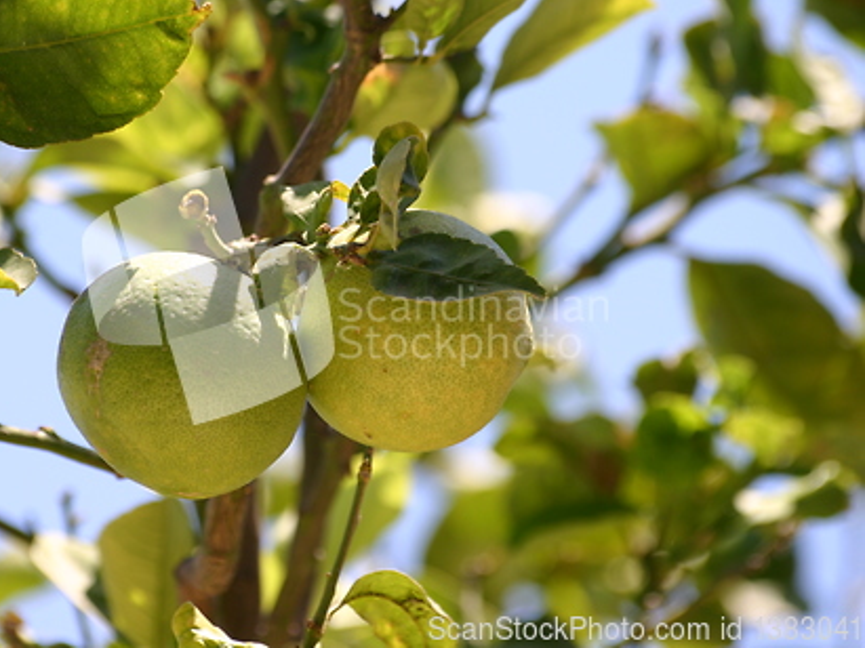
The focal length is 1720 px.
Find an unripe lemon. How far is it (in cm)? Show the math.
Pixel: (179, 375)
Edges: (93, 282), (266, 468)
Size in the image = √((266 − 93)² + (468 − 282)²) = 254 px
True size ≈ 6.4 cm
Distance from the camera = focal length × true size / size in the image = 1720 × 6.4 / 254 = 43.3 cm
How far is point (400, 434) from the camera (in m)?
0.451
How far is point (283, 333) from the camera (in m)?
0.450
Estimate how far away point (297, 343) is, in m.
0.459
